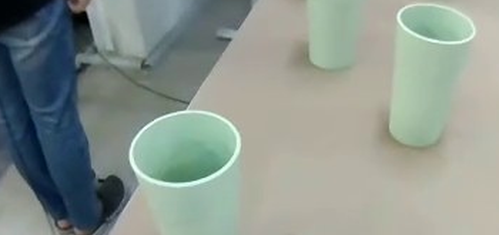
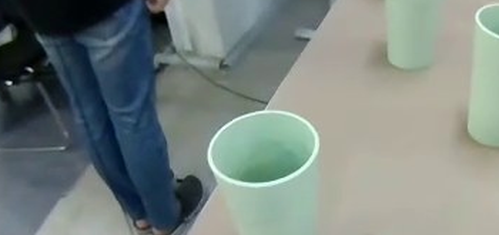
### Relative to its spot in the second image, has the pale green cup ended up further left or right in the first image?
left

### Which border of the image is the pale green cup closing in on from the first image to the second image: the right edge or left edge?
right edge

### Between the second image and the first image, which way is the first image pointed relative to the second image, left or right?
right

